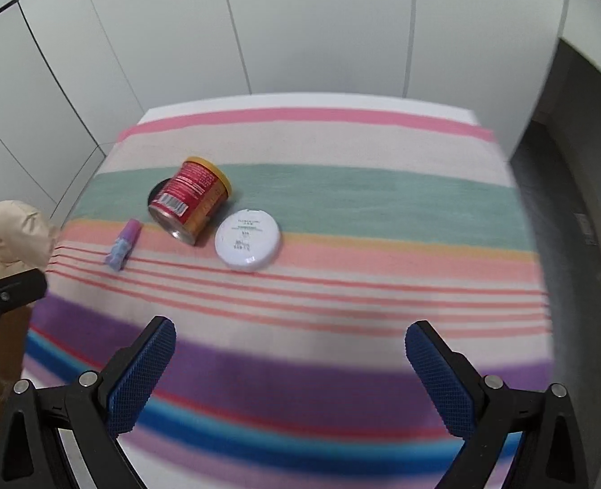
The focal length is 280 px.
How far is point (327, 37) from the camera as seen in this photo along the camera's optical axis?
57.3 centimetres

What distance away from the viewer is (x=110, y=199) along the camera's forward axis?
297 millimetres

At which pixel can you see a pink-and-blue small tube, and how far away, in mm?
(122, 244), 241 mm

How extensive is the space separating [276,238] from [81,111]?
1.31 meters

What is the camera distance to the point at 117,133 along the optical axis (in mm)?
982

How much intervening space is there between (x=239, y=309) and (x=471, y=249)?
0.21 m

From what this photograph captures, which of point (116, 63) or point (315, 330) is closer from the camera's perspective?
point (315, 330)

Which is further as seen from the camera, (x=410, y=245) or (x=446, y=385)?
(x=410, y=245)

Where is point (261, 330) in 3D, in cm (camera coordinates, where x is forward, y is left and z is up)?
(20.4, 2.9, -6.6)

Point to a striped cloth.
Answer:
(377,192)

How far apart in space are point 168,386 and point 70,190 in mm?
1291

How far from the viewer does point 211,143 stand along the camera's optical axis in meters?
0.32

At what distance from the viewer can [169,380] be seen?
0.19 m

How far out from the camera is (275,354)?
0.19 metres

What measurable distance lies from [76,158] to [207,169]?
1.26 meters

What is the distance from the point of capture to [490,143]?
0.949 ft

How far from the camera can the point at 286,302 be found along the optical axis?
0.21 metres

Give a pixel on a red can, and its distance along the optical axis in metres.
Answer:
[191, 199], 0.217 metres

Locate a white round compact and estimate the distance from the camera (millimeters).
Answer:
(248, 240), 227 millimeters

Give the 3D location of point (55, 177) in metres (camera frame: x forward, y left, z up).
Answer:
(0.843, 1.088, 0.300)

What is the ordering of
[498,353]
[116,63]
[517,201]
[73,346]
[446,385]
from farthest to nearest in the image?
[116,63], [517,201], [73,346], [498,353], [446,385]
